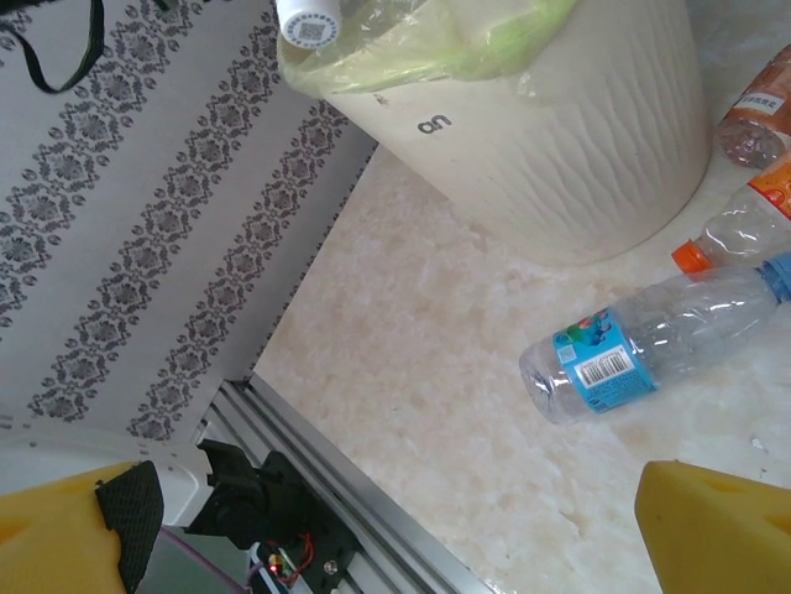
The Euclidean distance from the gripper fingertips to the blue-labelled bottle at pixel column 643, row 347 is 295mm.
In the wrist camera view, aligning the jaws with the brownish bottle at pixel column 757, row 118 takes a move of 263mm to the right and 41mm up.
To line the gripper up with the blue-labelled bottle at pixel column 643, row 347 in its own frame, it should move 171mm to the right and 101mm down.
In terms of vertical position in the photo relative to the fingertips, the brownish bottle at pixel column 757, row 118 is further up.
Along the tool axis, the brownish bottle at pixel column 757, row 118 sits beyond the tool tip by 303mm.
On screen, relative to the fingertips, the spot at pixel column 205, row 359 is higher.
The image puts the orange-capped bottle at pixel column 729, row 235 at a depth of 350mm.
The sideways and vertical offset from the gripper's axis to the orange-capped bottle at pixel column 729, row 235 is 244mm to the right and 36mm down.
